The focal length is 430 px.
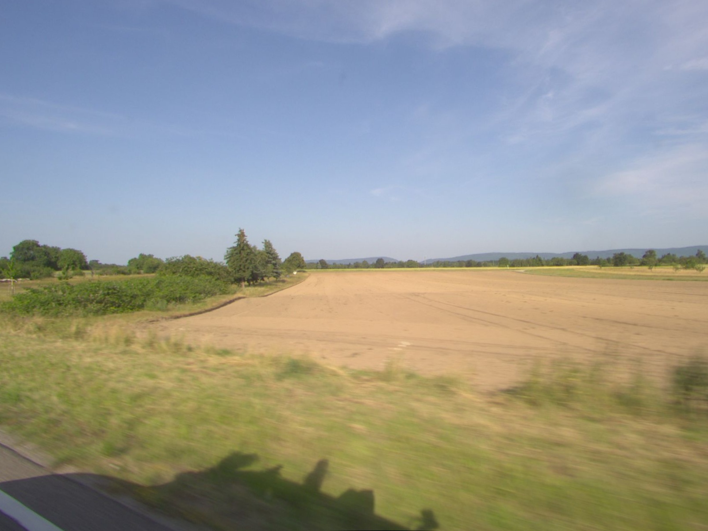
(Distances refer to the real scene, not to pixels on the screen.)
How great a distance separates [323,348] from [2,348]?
296 inches

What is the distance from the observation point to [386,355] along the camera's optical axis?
11202 mm

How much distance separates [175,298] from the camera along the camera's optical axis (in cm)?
3299

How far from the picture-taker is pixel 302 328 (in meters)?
18.4

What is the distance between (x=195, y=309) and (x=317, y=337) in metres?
19.0

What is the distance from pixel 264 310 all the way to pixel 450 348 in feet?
65.6

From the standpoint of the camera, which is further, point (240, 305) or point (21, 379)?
point (240, 305)

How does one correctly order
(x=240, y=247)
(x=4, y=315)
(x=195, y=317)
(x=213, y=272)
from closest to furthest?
(x=4, y=315) → (x=195, y=317) → (x=213, y=272) → (x=240, y=247)

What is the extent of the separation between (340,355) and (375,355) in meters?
1.01

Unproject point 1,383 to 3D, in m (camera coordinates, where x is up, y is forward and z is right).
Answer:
(-1.69, 6.77, -5.20)

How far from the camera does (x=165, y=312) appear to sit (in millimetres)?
28201

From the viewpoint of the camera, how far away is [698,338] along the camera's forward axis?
1252cm

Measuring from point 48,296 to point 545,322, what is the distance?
89.7 feet

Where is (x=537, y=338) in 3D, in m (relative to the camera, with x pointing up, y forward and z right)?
(-2.28, 13.76, 6.00)

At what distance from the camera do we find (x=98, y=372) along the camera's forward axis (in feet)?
24.5

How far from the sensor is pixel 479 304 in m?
30.1

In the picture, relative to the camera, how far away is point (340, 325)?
61.4 feet

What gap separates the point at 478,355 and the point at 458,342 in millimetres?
2154

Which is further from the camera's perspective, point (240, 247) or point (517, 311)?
point (240, 247)

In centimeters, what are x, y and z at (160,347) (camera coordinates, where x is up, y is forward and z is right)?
(-193, 1089, -469)

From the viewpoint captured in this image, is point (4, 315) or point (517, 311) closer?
point (4, 315)

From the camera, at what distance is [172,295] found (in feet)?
109

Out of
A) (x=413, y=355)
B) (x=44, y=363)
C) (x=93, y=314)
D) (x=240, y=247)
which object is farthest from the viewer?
(x=240, y=247)
